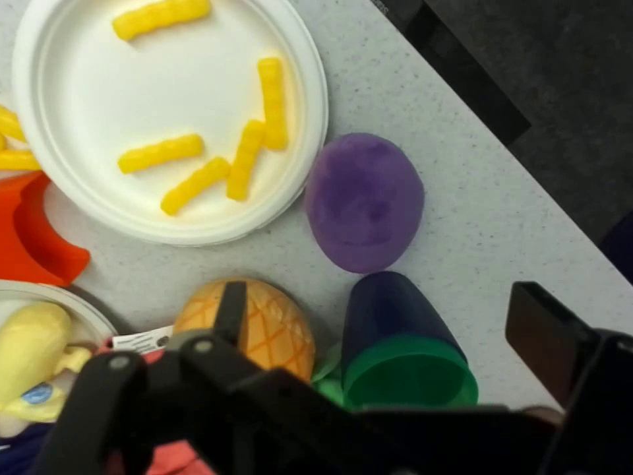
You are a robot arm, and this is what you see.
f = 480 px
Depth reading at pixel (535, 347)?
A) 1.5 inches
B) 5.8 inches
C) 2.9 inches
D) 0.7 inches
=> B)
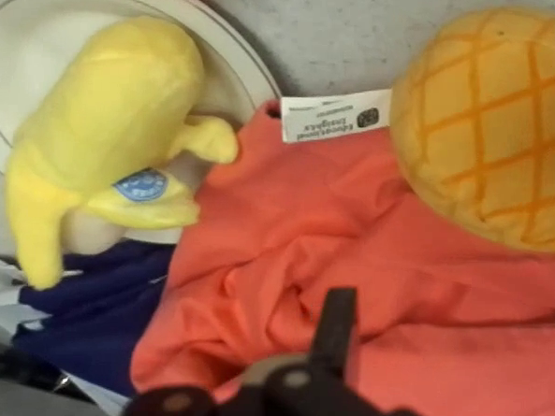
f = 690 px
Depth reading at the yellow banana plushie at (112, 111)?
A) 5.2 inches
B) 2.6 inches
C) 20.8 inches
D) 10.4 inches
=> D)
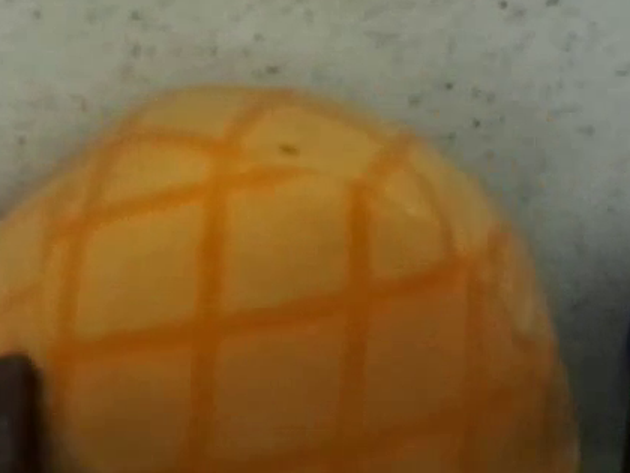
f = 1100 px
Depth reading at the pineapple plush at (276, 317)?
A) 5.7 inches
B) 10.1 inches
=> A)
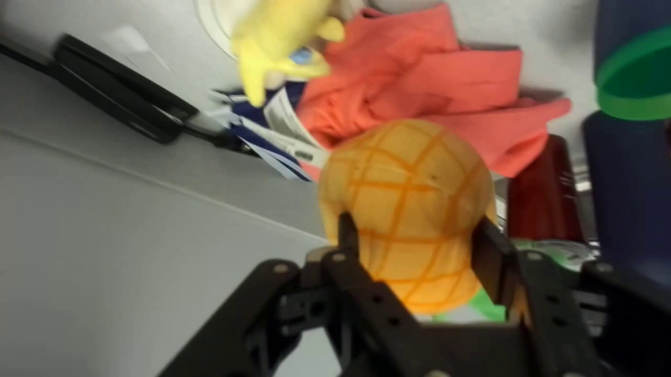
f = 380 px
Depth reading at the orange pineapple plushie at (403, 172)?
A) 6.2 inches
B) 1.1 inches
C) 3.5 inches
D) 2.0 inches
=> A)
